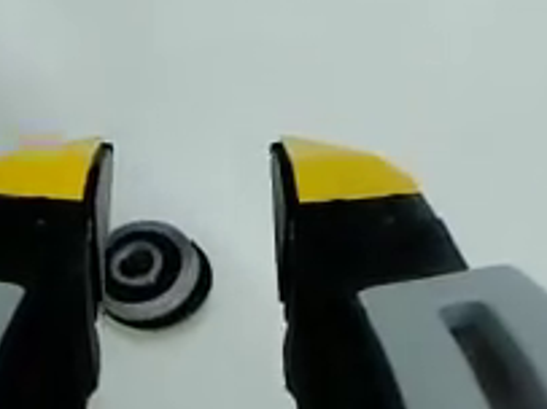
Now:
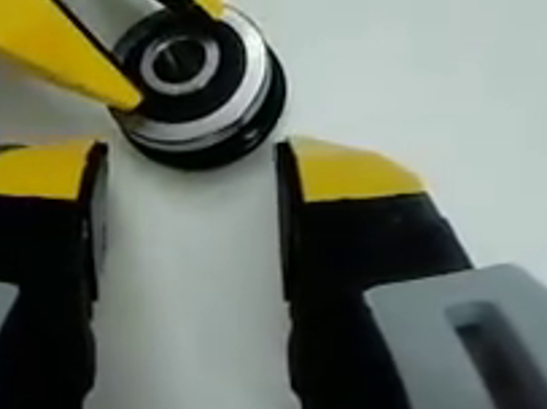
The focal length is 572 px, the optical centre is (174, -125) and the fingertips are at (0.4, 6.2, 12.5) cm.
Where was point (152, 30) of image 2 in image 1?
[114, 243]
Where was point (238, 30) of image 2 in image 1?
[176, 236]
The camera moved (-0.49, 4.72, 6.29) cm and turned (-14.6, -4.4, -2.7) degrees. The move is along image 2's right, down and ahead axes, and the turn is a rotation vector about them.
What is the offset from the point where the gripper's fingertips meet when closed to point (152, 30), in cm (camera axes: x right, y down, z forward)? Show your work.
Same point in image 1: (114, 243)
Lens distortion: too large to triangulate
Estimated depth ≈ 13.7 cm
Right of the camera = (x − centre x) × depth ÷ focal length = (152 − 174) × 13.7 ÷ 572 = -0.5 cm
Down from the camera = (y − centre y) × depth ÷ focal length = (30 − (-125)) × 13.7 ÷ 572 = 3.7 cm
Offset = (right, down, depth) − fingertips = (-0.5, 3.7, 13.7) − (0.4, 6.2, 12.5) = (-0.9, -2.5, 1.2) cm
Between the fingers? no
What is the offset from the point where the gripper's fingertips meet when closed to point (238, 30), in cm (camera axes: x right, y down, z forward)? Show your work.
Same point in image 1: (176, 236)
Lens distortion: too large to triangulate
Estimated depth ≈ 13.1 cm
Right of the camera ≈ 1.5 cm
Down from the camera ≈ 3.7 cm
Offset = (right, down, depth) − fingertips = (1.5, 3.7, 13.1) − (0.4, 6.2, 12.5) = (1.1, -2.5, 0.6) cm
Between the fingers? no
